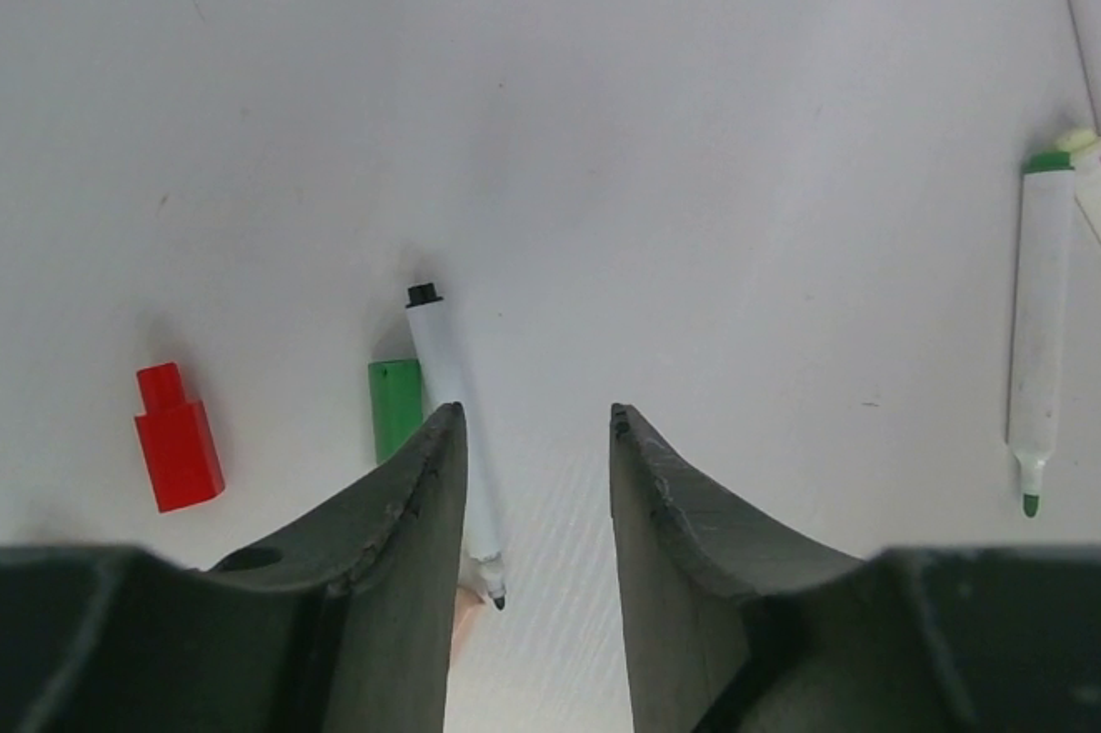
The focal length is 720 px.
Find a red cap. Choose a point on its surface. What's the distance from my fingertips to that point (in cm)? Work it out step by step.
Where the fingertips would meet: pixel (537, 421), depth ~ 14.9 cm
Red cap: pixel (175, 442), depth ~ 16.5 cm
Forward = object depth - fingertip depth = 16.5 - 14.9 = 1.6 cm
Right of the fingertips ~ -8.4 cm
Down from the fingertips ~ 0.7 cm
Straight-line distance = sqrt(forward**2 + right**2 + down**2) = sqrt(1.6**2 + (-8.4)**2 + 0.7**2) = 8.6 cm
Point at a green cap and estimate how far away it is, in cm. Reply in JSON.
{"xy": [395, 405], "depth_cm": 17.7}
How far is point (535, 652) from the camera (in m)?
0.192
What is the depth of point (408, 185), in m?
0.185
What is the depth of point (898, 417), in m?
0.214
